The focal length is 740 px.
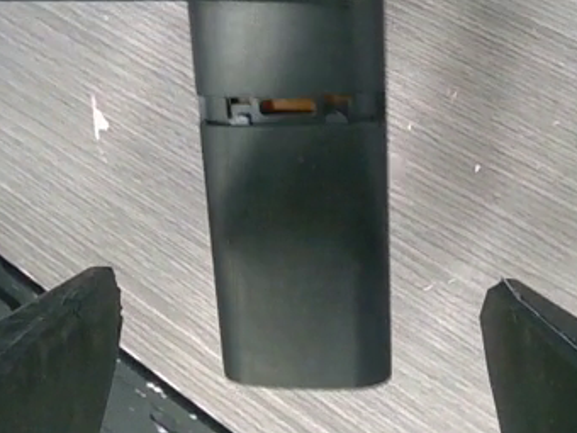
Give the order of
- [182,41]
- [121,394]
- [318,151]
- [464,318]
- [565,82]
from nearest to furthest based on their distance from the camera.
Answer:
[318,151], [565,82], [464,318], [182,41], [121,394]

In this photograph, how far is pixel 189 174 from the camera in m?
0.367

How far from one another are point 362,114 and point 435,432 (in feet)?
0.711

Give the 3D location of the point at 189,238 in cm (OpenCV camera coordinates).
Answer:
(-4.9, 1.1, 37.0)

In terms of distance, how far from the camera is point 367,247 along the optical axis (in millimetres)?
156

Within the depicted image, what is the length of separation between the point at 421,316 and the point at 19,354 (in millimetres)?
243

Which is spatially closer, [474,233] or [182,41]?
[474,233]

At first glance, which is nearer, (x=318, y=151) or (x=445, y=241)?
(x=318, y=151)

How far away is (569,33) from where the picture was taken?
289 millimetres

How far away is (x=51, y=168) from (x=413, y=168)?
201 mm

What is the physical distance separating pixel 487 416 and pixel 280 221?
0.201 m

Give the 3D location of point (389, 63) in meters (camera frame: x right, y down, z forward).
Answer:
(0.045, -0.067, 0.321)

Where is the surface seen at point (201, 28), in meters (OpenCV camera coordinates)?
(-0.017, -0.037, 0.146)

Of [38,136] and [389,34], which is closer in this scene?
[389,34]

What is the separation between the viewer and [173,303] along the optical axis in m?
0.376

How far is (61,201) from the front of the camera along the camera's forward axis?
402 millimetres

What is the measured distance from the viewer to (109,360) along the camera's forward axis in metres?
0.148

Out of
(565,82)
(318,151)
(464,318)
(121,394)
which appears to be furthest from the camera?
(121,394)

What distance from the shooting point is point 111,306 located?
0.147 meters

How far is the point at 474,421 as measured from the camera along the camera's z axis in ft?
1.038

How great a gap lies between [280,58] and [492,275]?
0.642 ft

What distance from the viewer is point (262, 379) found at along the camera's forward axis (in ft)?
0.549
